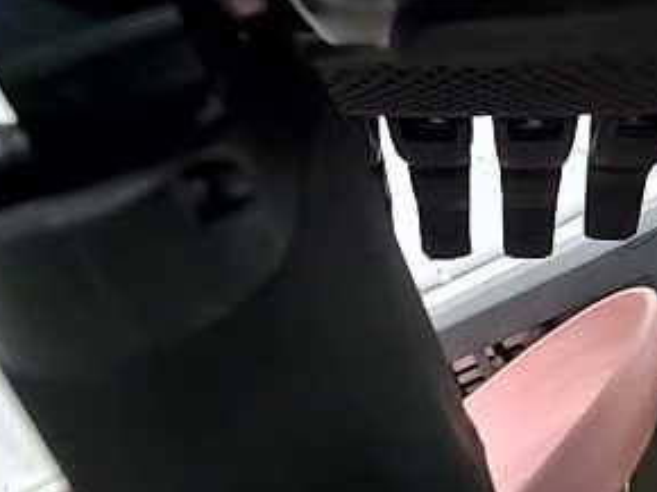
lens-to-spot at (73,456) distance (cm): 5.9
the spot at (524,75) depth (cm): 6.9
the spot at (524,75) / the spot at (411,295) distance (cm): 2.6
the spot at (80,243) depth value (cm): 5.3
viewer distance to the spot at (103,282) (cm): 5.3
